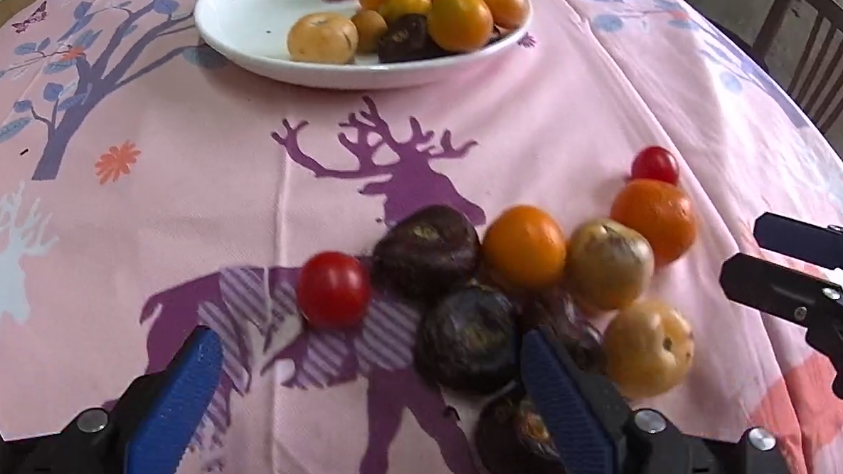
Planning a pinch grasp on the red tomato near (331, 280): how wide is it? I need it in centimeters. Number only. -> 2.7
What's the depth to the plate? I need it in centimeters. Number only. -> 31.9
